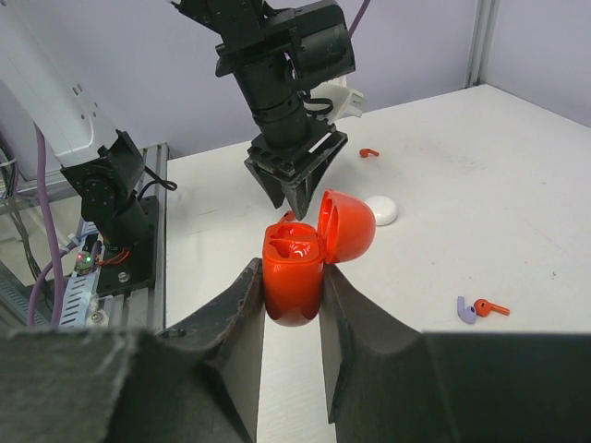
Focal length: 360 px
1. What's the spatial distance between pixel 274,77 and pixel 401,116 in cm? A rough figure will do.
43
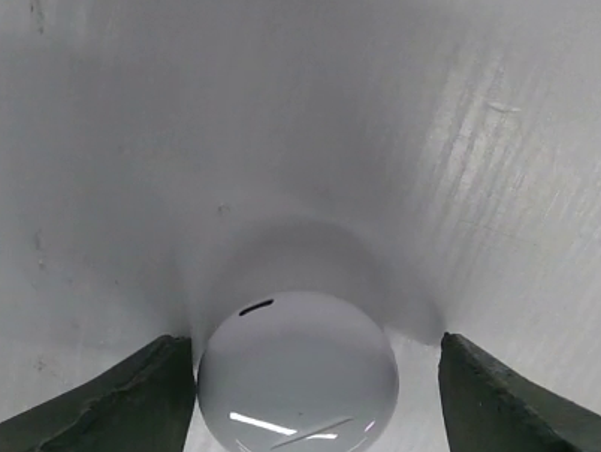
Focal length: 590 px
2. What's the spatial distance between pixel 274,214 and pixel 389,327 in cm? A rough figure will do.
4
